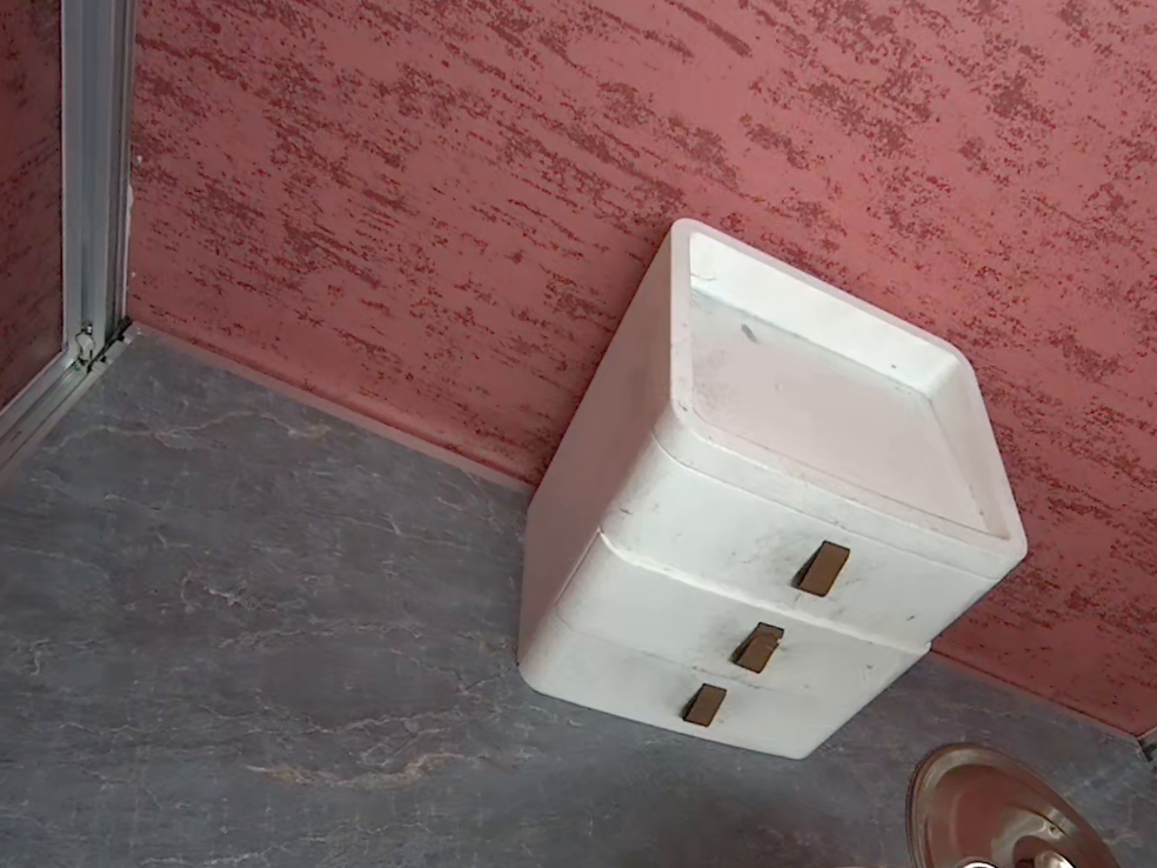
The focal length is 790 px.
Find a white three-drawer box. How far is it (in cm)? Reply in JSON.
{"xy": [776, 520], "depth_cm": 48.1}
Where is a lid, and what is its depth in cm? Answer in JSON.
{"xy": [980, 809], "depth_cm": 71.5}
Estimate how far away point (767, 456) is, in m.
0.458
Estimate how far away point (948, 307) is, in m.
0.621
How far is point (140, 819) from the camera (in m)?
0.431
